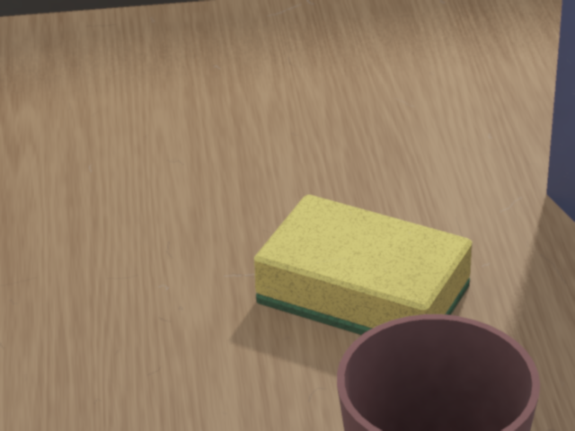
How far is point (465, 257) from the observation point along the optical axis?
0.883 m

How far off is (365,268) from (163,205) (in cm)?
14.8

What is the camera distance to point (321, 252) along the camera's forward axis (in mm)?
880

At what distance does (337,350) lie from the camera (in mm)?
867

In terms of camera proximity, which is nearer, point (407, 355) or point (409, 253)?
point (407, 355)

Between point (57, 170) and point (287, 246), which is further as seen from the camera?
point (57, 170)

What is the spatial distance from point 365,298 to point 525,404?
0.171 m

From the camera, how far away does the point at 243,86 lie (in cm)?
106.1

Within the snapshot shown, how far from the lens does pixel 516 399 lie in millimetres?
713

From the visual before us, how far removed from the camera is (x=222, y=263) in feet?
3.031

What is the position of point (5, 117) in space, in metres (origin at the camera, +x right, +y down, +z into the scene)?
(-0.166, -0.058, 1.039)

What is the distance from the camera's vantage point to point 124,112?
1.041 meters

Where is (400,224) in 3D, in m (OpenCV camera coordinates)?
(0.057, 0.005, 0.897)

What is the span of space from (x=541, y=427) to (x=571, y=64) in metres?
0.196

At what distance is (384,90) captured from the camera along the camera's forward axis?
1.055m

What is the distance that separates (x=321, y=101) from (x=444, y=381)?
0.340 metres

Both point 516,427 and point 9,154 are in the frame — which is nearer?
point 516,427
